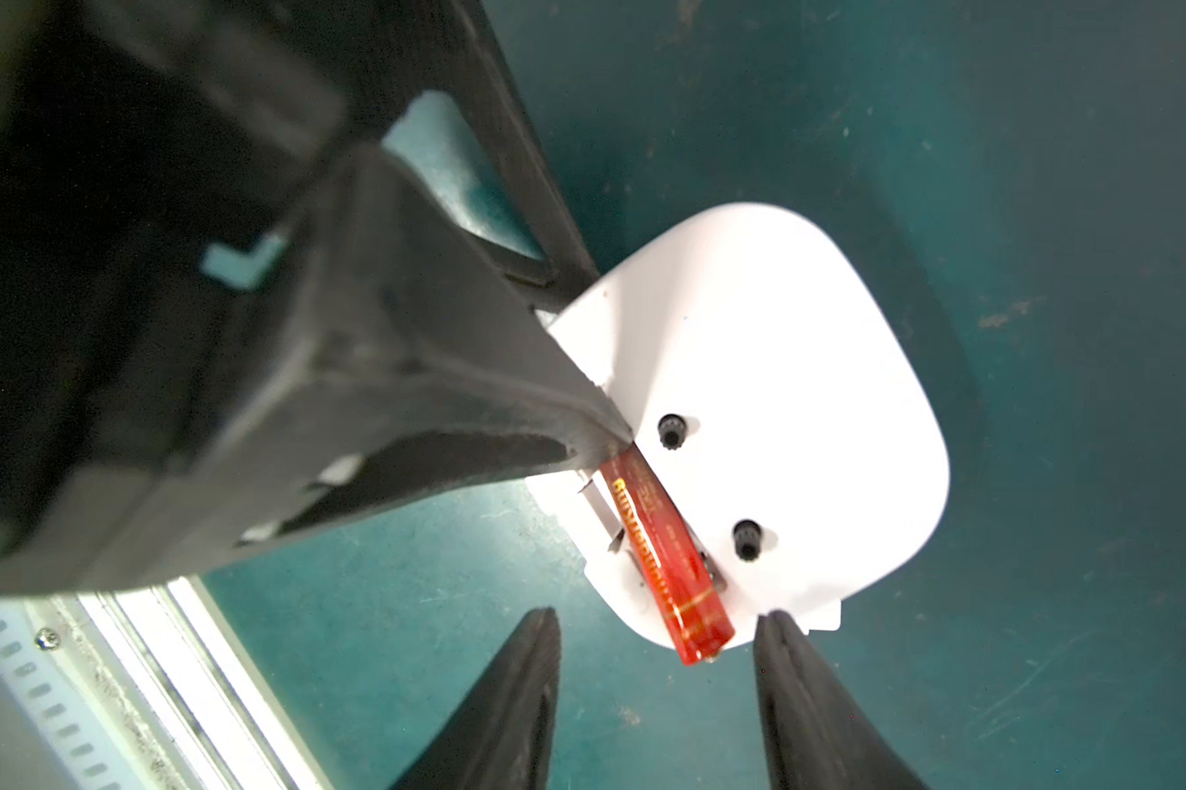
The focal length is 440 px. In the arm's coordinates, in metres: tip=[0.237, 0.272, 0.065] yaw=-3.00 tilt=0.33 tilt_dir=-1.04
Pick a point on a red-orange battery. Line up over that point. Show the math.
Red-orange battery: at (664, 553)
Going straight down, the gripper lands at: (668, 605)
Gap right in the image: about -0.002 m
Gap up in the image: about 0.010 m
Image right, in the arm's axes = (cos(yaw), sin(yaw)) = (cos(-3.00), sin(-3.00)) = (-0.990, -0.141)
Image up, in the arm's axes = (-sin(yaw), cos(yaw)) = (0.141, -0.990)
Move = gap right * image right + gap up * image up = -0.002 * (-0.990, -0.141) + 0.010 * (0.141, -0.990) = (0.003, -0.010) m
Target = tip + move = (0.237, 0.272) + (0.003, -0.010) = (0.240, 0.262) m
Length of the move = sqrt(0.003^2 + (-0.010)^2) = 0.010 m
Lined up to begin with (within 0.02 m)? 0.010 < 0.02, so yes
